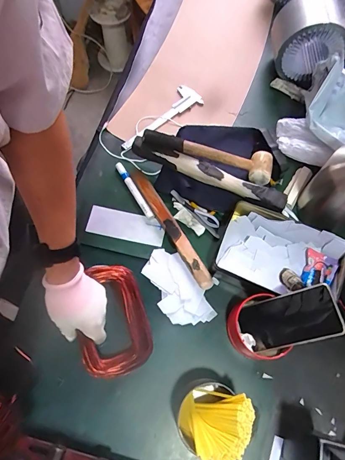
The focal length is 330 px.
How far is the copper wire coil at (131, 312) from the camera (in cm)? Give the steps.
Edge pixels: (98, 265), (123, 375)
True span parallel to the image plane ~ 18.9 cm
Span in the image = sqrt((123 - 98)**2 + (375 - 265)**2) = 113 px
Distance from the camera = focal length * true span / span in the image = 330 * 18.9 / 113 = 55.2 cm
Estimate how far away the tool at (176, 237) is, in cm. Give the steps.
Edge pixels: (135, 170), (210, 288)
True span parallel to the image plane ~ 26.9 cm
Span in the image = sqrt((210 - 135)**2 + (288 - 170)**2) = 140 px
Distance from the camera = focal length * true span / span in the image = 330 * 26.9 / 140 = 63.4 cm
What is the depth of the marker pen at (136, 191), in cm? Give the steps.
Edge pixels: (117, 163), (152, 219)
True span parallel to the image plane ~ 13.5 cm
Span in the image = sqrt((152 - 117)**2 + (219 - 163)**2) = 66 px
Distance from the camera = focal length * true span / span in the image = 330 * 13.5 / 66 = 67.5 cm
